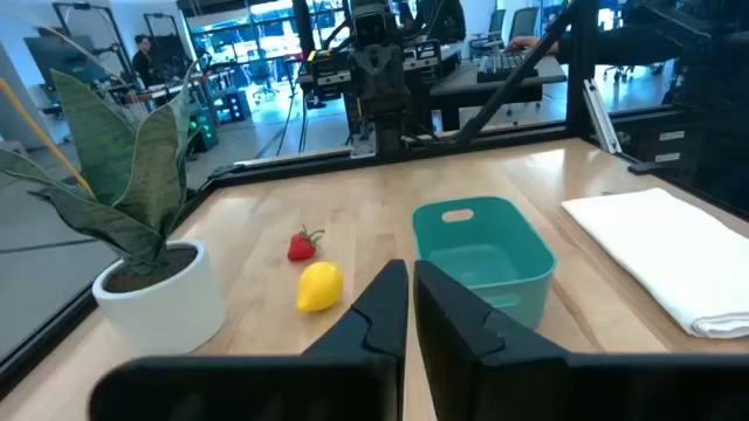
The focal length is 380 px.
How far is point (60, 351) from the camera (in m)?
0.369
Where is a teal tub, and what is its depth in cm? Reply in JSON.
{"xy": [480, 240], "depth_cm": 41.3}
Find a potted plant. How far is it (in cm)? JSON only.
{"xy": [157, 290], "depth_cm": 30.8}
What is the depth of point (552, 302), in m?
0.332
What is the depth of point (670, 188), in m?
0.487
